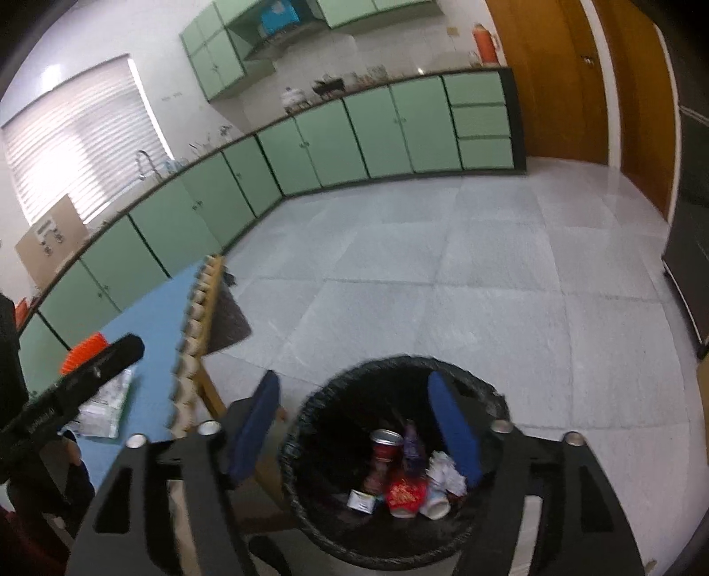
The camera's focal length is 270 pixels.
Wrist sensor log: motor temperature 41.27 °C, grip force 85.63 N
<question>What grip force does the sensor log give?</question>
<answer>The grip force is 85.63 N.</answer>
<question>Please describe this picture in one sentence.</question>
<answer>A gripper is held over a round black bin with some rubbish in it, in a kitchen with green cabinets and a grey tiled floor.</answer>
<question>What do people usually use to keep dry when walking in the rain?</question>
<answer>An umbrella or a raincoat</answer>
<question>From where this photo was taken, how far away is the can at (x=383, y=448)? [inches] Leave out the unit.</question>
<answer>17.7</answer>
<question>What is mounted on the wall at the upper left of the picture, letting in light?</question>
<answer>A window with white blinds</answer>
<question>Which of these is closer to the viewer: the spot at (x=323, y=218) or the table at (x=151, y=318)?</question>
<answer>table at (x=151, y=318)</answer>
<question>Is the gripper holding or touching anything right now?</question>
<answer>No, its jaws are open and empty.</answer>
